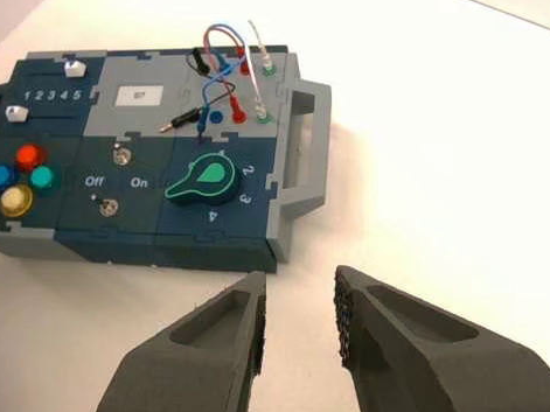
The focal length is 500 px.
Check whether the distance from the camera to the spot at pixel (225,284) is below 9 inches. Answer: No
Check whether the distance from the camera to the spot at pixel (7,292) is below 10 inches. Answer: No
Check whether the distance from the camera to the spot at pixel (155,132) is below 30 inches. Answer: Yes
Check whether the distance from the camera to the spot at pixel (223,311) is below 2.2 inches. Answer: No
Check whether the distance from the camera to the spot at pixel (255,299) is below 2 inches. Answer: No
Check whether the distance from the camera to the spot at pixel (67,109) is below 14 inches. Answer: No
